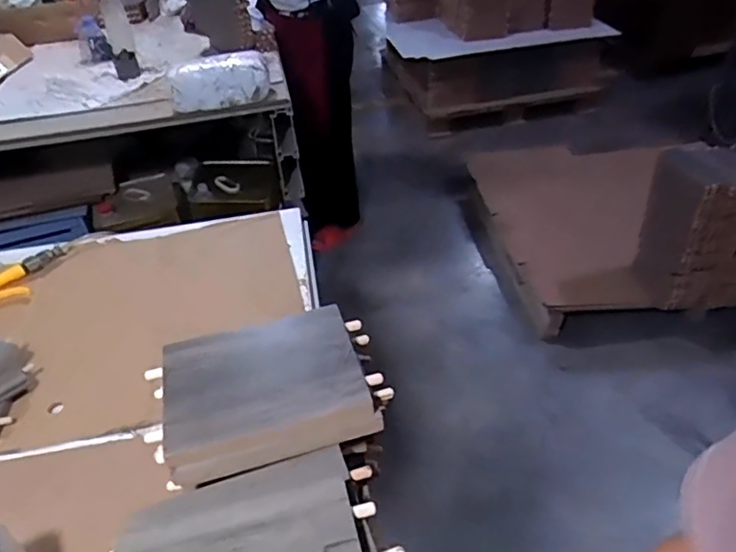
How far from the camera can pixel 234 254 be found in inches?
40.80

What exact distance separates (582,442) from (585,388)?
0.700 feet

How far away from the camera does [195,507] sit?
395 mm

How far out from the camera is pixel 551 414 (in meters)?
1.855

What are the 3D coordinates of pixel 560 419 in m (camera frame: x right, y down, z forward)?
(0.602, 0.449, 1.837)

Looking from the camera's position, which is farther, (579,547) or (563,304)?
(563,304)

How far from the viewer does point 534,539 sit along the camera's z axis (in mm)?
1615

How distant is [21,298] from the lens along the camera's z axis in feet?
3.085

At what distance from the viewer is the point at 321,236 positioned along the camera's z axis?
2683 mm

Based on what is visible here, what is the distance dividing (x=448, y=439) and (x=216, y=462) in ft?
5.041

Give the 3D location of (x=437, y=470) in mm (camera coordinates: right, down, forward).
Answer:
(211, 595, 1781)

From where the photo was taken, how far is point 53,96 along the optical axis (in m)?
1.631

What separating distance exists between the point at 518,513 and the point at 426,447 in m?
0.330

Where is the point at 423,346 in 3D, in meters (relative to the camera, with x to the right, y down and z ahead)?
(0.203, 0.262, 2.145)

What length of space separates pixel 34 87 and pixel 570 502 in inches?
77.36

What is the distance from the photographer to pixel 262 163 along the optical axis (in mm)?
1889

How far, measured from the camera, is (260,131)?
1.815 meters

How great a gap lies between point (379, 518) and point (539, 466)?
501 mm

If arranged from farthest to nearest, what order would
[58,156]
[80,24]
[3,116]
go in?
[58,156], [80,24], [3,116]

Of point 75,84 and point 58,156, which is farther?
point 58,156

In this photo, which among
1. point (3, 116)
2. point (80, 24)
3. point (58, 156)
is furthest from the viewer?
point (58, 156)

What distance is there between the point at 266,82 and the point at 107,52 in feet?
2.683

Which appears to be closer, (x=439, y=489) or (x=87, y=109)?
(x=87, y=109)
